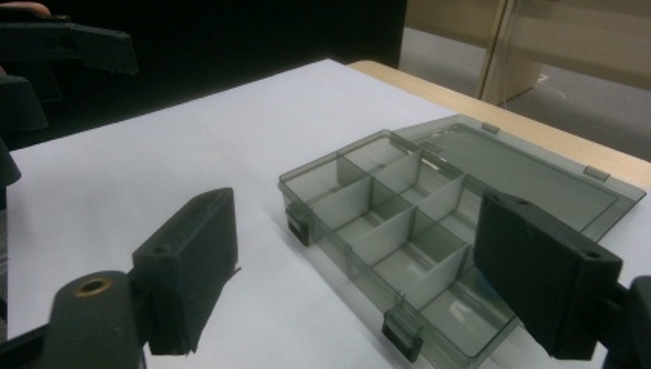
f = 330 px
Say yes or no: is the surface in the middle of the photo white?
Yes, it is white.
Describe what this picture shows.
An open, see-through grey plastic box with divided compartments sits on a white surface, with dark gripper fingers in the foreground.
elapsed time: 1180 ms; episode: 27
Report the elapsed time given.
1180 ms
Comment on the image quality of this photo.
The image is somewhat soft and grainy, with dim indoor lighting.
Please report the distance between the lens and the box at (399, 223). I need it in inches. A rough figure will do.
10in
